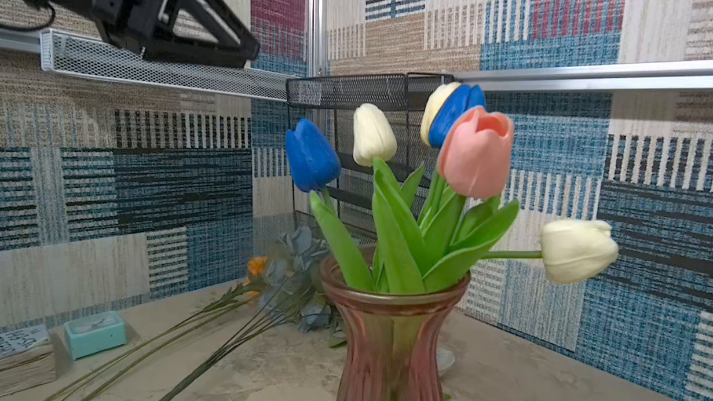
1. How wide should I open the fingers to get around the pink tulip at pixel 474,160?
a) 3.1 cm b) 5.8 cm c) 1.7 cm
a
2. Please work out how wide the blue tulip at pixel 315,164 is.
a) 3.0 cm b) 5.2 cm
a
3. I want to know how far the white tulip at pixel 578,247 is from the camera.
a) 4.8 cm b) 10.4 cm c) 22.3 cm d) 47.9 cm
c
